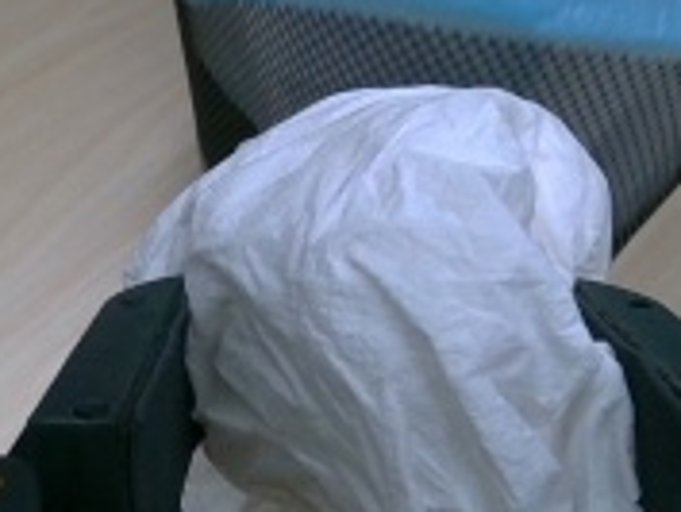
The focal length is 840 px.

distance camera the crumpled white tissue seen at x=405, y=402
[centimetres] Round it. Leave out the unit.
8
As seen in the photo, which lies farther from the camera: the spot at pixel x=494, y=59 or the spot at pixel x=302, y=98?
spot at pixel x=302, y=98
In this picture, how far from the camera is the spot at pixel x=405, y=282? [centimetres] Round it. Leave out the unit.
9
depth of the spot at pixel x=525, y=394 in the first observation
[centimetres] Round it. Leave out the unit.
8
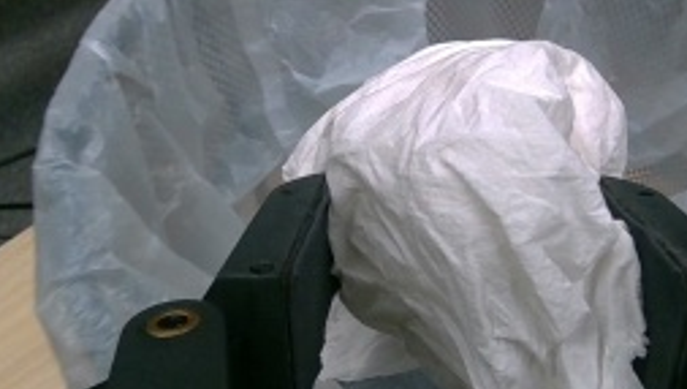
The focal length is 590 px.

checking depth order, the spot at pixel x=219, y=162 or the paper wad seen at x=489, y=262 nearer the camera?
paper wad seen at x=489, y=262
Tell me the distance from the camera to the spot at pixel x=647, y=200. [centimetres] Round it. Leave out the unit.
9
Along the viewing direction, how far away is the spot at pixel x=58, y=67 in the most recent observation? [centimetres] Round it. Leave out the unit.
156
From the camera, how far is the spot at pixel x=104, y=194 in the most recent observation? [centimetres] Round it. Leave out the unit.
15
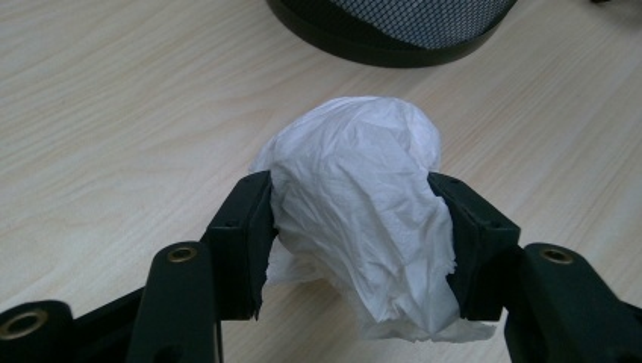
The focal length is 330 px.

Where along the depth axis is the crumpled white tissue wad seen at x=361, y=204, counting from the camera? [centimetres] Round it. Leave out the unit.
8
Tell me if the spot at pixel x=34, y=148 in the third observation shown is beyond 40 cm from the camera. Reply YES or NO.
NO
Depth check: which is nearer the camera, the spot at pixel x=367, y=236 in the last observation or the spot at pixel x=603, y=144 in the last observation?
spot at pixel x=367, y=236 in the last observation
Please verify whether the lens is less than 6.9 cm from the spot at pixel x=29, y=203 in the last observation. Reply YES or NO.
NO
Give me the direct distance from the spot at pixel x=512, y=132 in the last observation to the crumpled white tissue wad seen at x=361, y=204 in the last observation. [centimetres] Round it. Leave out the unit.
16
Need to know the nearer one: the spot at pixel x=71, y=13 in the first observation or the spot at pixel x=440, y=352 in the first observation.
spot at pixel x=440, y=352 in the first observation
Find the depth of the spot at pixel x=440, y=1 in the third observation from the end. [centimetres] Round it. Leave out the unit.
15
